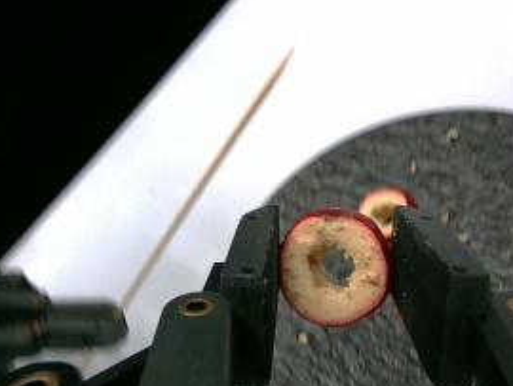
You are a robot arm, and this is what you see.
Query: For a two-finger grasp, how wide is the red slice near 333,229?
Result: 2.2 centimetres
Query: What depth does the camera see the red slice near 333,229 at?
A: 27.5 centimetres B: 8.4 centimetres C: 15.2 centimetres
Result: B
